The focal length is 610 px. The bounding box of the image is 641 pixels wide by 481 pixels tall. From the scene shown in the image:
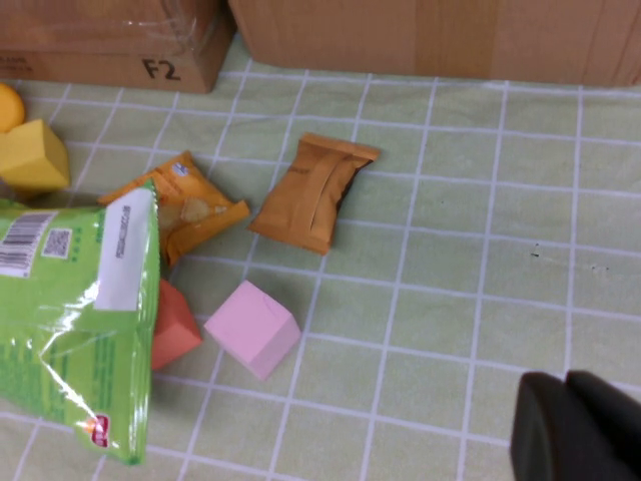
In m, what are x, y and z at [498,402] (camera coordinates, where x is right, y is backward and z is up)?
(0.098, -0.332, -0.080)

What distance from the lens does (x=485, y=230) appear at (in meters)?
0.380

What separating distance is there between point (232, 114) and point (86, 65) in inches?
4.81

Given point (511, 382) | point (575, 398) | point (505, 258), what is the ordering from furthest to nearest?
1. point (505, 258)
2. point (511, 382)
3. point (575, 398)

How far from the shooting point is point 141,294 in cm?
29.0

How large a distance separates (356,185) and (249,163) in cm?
8.0

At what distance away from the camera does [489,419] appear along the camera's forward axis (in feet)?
1.077

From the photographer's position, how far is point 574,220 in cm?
37.4

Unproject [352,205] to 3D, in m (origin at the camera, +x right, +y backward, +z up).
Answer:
(0.023, -0.403, 0.032)

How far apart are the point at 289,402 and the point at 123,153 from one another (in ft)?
0.755

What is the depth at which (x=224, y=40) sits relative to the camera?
0.482 m

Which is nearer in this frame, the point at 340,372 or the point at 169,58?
the point at 340,372

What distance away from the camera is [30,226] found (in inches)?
12.87

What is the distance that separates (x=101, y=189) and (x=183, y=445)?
7.76 inches

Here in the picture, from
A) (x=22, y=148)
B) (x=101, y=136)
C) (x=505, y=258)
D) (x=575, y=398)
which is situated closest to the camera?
(x=575, y=398)

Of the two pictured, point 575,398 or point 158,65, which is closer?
point 575,398

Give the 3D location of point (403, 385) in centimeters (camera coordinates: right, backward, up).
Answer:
(4.8, -34.3, -7.4)

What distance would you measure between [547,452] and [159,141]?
40.9 cm

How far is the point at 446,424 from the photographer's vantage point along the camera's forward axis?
0.331 m

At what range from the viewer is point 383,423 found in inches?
13.21

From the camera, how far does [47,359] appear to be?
29.5cm

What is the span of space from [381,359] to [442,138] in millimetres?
163
